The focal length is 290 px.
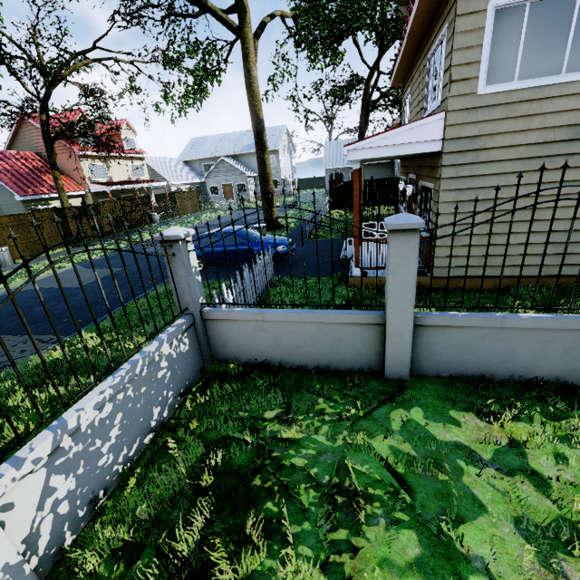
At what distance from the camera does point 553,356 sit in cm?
381

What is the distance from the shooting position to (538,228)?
620 centimetres

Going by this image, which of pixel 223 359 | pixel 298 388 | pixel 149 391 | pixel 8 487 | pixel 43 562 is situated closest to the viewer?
pixel 8 487

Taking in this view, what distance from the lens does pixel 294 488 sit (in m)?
3.00

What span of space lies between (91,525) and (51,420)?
2216 mm

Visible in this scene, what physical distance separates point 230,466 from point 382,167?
3177cm

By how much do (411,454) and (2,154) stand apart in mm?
31967

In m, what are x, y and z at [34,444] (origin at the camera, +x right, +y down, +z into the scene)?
(-2.23, 1.35, 2.53)

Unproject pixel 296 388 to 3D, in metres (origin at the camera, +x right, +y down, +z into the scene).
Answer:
(0.10, 1.48, 4.36)

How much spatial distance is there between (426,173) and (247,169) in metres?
35.5

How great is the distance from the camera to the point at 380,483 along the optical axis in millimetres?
2957

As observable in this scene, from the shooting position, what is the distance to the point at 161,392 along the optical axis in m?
4.07

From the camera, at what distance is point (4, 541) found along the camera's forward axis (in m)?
2.18

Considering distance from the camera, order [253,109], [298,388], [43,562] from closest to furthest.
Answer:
[43,562] < [298,388] < [253,109]

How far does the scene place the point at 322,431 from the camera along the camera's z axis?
3623 mm

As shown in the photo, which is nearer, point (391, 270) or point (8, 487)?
point (8, 487)

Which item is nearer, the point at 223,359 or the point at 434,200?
the point at 223,359

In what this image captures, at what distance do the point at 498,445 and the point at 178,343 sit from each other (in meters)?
4.28

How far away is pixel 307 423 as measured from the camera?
3.77 metres

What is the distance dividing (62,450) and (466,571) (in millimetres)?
3602

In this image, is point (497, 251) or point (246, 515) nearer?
point (246, 515)

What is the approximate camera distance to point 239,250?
34.8 feet

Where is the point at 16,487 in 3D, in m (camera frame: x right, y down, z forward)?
(-2.23, 1.61, 2.37)
